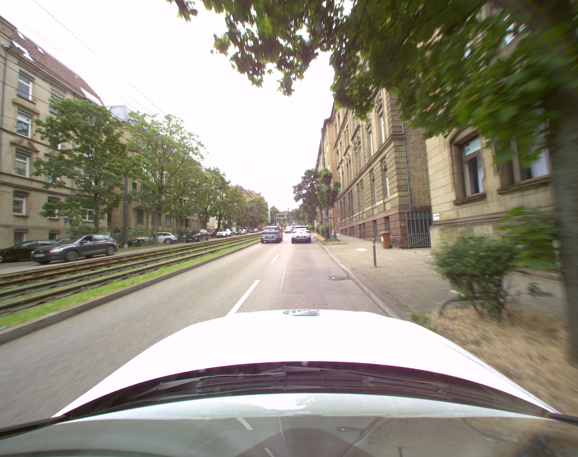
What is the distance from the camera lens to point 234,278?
6.86m

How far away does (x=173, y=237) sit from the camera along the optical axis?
99.3 ft

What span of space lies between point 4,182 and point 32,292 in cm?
2057

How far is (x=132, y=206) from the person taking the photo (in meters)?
31.7

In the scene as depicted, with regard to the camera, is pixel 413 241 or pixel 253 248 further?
pixel 253 248

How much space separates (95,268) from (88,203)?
1548 cm

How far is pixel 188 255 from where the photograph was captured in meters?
13.5

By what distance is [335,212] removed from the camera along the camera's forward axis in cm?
3475

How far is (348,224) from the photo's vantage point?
24.6 m

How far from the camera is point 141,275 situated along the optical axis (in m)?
7.89

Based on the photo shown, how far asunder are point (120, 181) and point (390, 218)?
2076 cm

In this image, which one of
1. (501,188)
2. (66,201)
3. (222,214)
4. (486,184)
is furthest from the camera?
(222,214)

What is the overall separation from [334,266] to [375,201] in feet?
31.4

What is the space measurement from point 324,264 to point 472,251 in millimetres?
6360

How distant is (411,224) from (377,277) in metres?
7.09

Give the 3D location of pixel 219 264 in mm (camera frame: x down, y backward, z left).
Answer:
(1441, -9297, 2771)

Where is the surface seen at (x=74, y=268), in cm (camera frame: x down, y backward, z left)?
(177, -1071, 964)

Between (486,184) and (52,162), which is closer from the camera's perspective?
(486,184)

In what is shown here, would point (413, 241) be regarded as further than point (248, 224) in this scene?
No

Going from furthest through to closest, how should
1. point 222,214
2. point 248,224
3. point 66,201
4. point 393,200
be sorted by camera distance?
point 248,224, point 222,214, point 66,201, point 393,200

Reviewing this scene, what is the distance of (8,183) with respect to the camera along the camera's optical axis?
62.2 feet

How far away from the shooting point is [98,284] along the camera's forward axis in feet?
22.1

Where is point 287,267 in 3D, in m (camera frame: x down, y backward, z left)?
(1.42, -8.39, 0.05)
